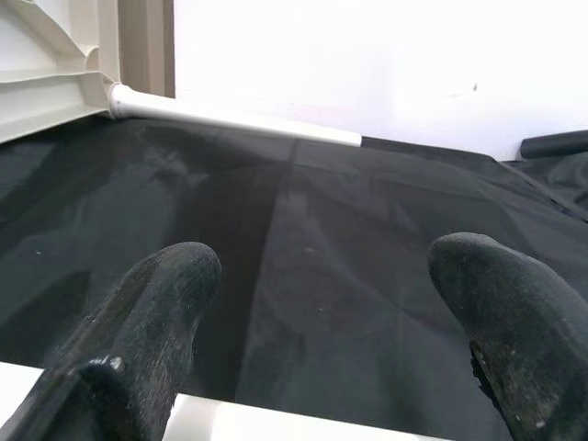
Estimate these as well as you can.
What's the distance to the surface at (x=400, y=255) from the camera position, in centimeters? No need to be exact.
29 cm
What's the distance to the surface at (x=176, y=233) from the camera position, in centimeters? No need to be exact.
28 cm
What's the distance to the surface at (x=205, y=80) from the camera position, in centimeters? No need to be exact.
67 cm
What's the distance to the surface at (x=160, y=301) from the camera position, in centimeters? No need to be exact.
7 cm
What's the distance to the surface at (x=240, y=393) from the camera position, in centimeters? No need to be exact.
17 cm
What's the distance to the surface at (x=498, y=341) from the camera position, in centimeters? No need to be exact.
7 cm
